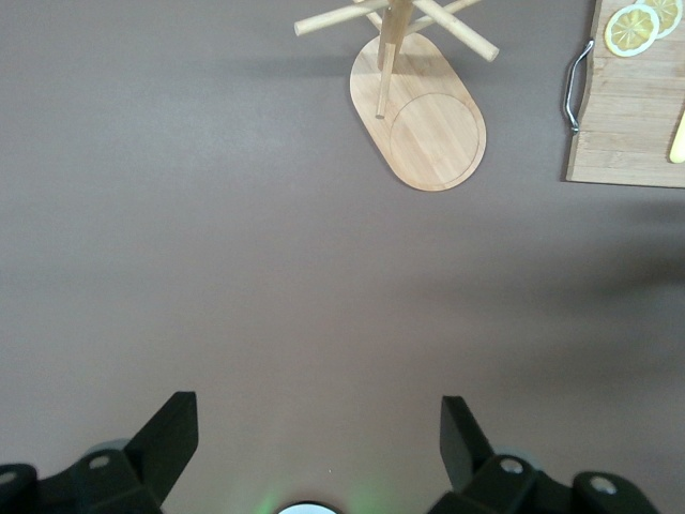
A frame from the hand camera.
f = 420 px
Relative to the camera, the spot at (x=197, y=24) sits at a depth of 54.5 centimeters.
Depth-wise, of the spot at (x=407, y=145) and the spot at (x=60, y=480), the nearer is the spot at (x=60, y=480).
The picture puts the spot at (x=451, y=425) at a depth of 13.5 centimeters.
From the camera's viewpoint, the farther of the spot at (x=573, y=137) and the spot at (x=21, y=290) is the spot at (x=21, y=290).
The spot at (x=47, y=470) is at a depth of 70.6 centimeters.
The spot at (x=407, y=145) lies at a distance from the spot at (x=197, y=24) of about 32.1 centimeters.
